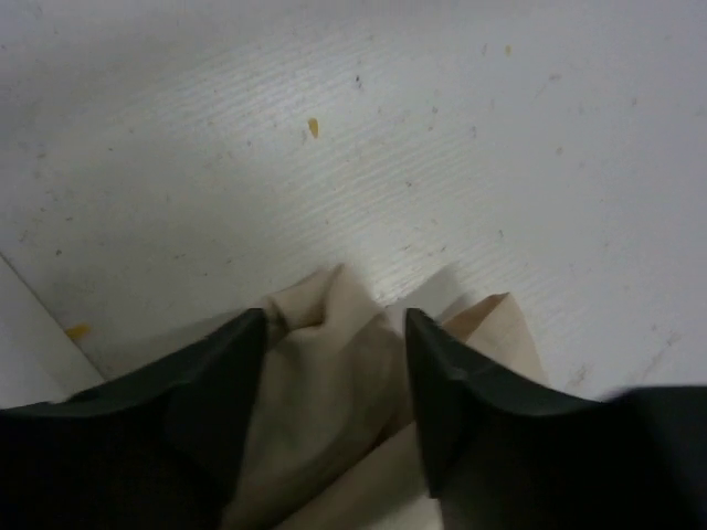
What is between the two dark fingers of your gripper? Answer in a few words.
a tan piece of cloth
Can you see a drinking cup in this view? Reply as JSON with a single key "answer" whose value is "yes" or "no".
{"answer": "no"}
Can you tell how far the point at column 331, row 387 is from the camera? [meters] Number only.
0.152
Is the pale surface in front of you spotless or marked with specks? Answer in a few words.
marked with specks
